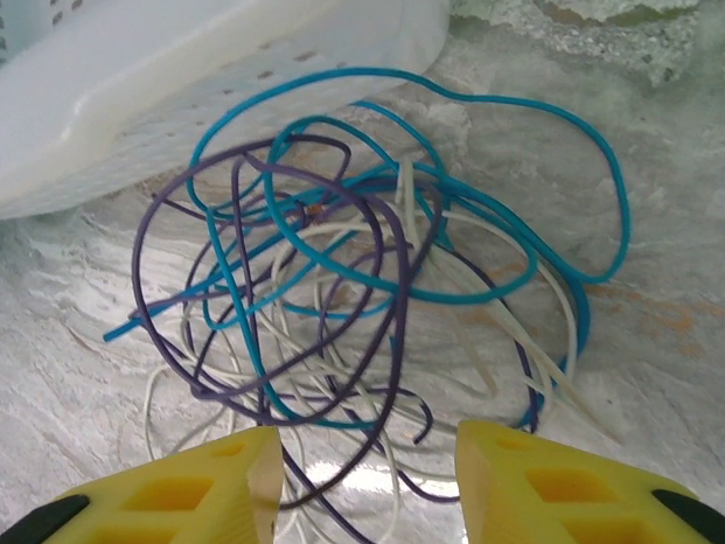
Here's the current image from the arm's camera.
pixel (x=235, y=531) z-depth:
64 millimeters
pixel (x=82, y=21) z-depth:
52 millimeters
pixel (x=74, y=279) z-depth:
219 millimeters
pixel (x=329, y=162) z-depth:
158 millimeters
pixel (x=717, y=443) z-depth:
112 millimeters
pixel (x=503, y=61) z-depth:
133 millimeters
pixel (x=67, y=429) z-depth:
223 millimeters
